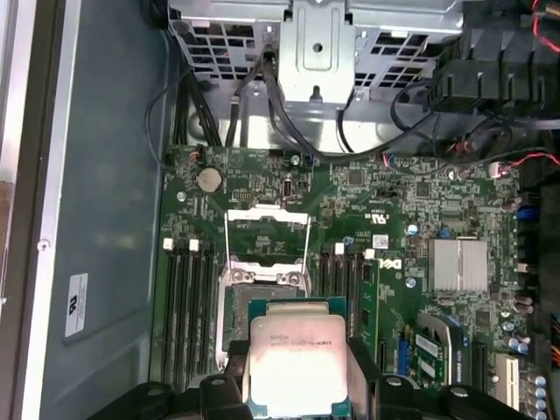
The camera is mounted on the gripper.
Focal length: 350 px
Determine whether pixel [92, 216] is located at a distance greater than 25 cm from the camera. No.
If you measured straight from pixel [92, 216] to pixel [510, 187] with a ruler, what would you get? Tell me briefly. Pixel [92, 216] and pixel [510, 187] sit about 32.0 cm from each other.
Tell me how far into the scene pixel [213, 66] sits, measured from the camera. Tell me briefly. Pixel [213, 66] sits 28.7 cm from the camera.
